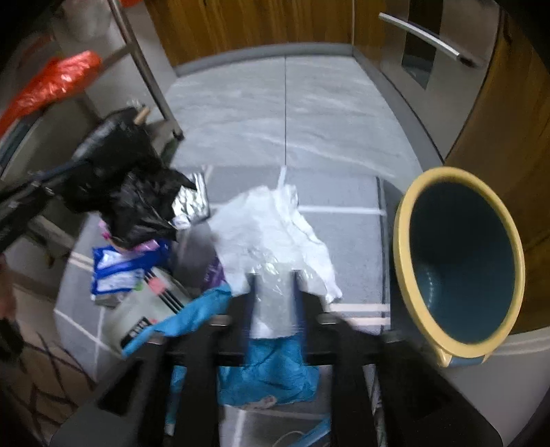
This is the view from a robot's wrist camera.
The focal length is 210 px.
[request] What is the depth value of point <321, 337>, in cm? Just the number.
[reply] 7.3
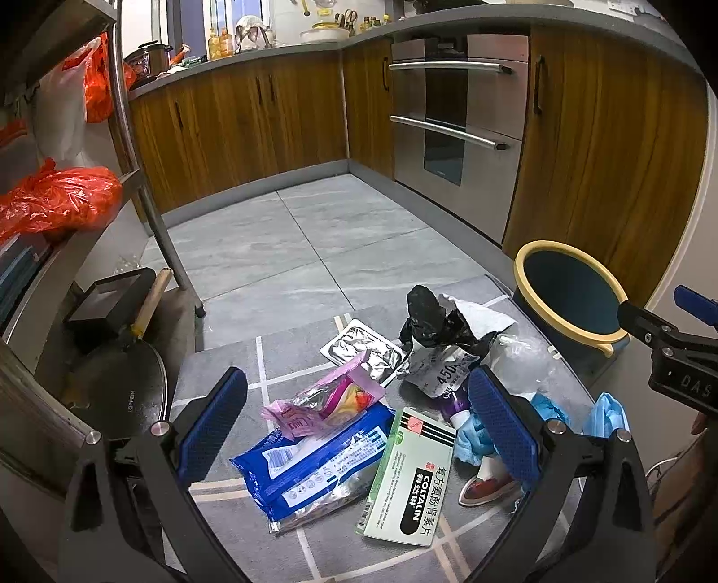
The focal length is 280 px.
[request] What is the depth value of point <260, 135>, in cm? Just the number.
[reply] 117.6
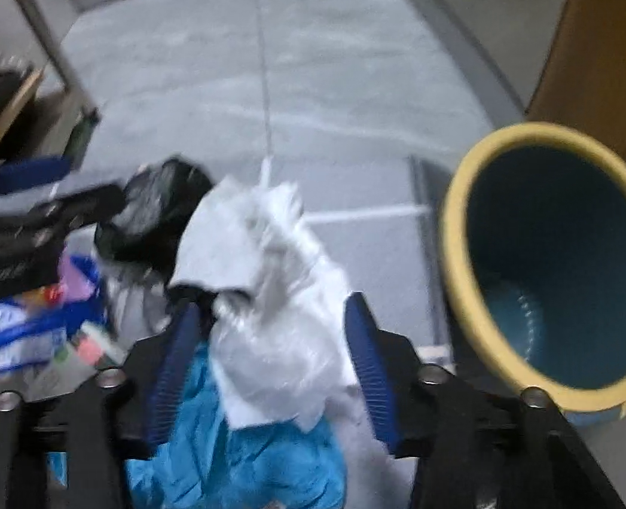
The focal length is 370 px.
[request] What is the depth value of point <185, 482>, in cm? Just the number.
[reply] 15.3
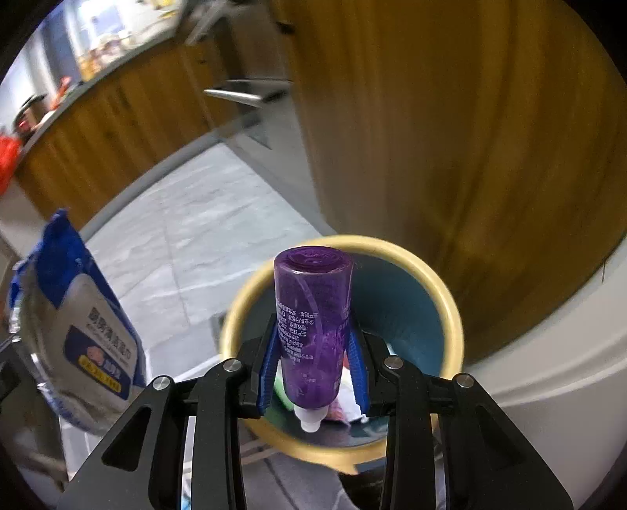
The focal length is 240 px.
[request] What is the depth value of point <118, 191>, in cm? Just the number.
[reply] 103.4
